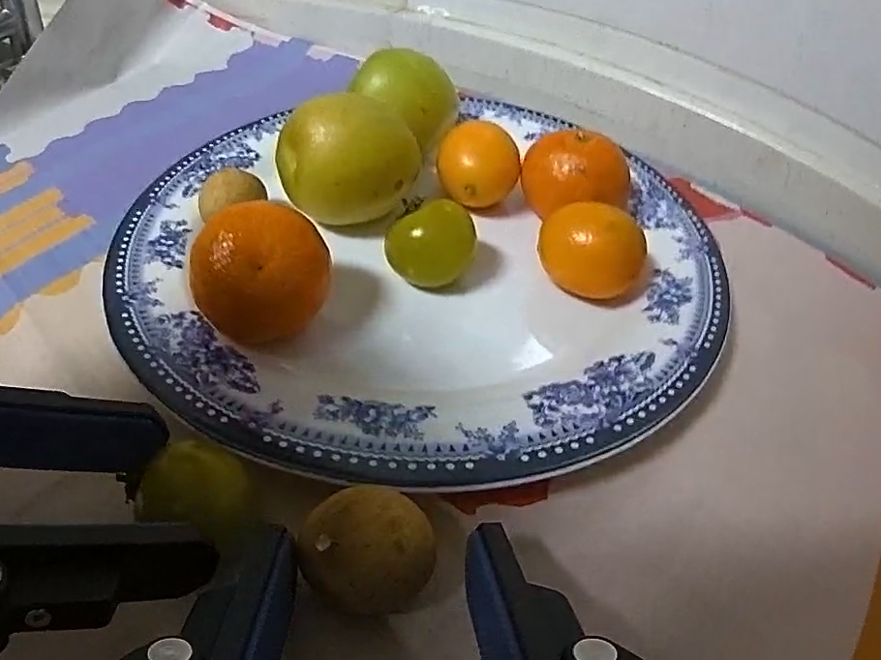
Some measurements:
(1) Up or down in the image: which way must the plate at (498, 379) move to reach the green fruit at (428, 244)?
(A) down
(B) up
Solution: B
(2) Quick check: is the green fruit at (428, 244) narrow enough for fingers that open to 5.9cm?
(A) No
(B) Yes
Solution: B
